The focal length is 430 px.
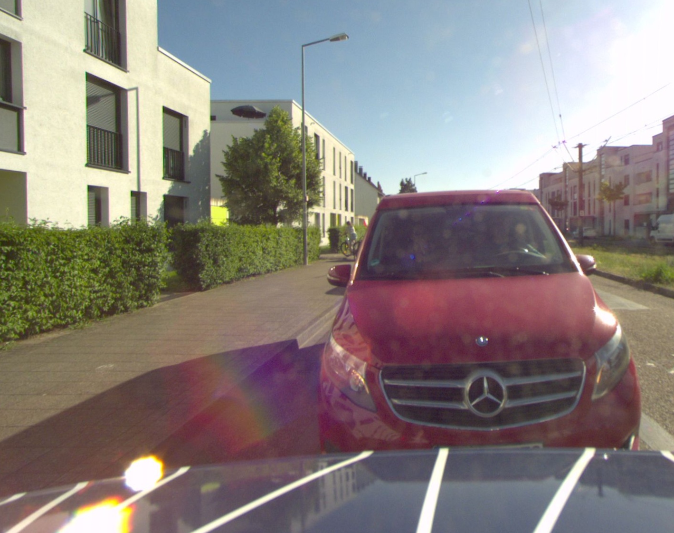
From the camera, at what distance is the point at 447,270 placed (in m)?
5.55

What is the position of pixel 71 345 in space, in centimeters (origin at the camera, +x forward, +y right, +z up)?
(697, -333, -101)

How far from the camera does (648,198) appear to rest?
48925mm

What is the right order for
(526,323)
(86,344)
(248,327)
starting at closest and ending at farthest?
(526,323) → (86,344) → (248,327)

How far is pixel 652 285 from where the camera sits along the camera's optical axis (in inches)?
335

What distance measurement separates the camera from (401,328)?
8.32ft

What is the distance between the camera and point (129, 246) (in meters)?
8.20

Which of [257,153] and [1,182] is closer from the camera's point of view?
[1,182]

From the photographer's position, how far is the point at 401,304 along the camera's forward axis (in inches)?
111

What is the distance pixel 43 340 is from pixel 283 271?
9.37m

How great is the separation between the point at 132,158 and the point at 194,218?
3474 mm

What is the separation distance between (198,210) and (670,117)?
46.8m

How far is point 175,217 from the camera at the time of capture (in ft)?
54.2

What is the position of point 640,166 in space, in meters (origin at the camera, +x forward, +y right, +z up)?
(48.09, 39.71, 12.85)

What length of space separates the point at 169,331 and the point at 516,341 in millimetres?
6345

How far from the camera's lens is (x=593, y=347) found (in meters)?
2.12

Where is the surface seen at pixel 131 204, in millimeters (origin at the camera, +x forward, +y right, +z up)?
(14551, -5682, 1908)

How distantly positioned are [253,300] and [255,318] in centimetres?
185

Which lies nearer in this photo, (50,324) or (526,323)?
(526,323)

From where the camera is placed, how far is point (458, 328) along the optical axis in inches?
94.8

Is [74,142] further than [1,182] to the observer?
Yes

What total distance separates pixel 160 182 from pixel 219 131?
10.4 metres

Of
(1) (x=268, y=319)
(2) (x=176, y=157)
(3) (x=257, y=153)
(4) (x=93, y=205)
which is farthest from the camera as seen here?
(3) (x=257, y=153)
